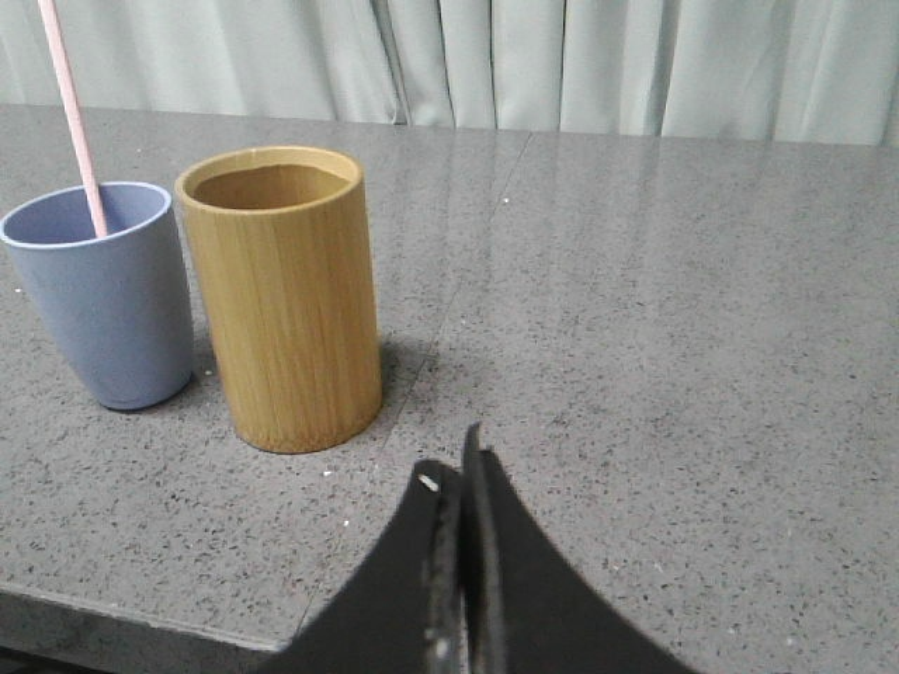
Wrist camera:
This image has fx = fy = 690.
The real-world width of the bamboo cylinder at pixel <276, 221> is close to 3 inches.
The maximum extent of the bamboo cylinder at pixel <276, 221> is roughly 6 inches.
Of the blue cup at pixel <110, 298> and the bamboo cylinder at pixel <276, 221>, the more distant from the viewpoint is the blue cup.
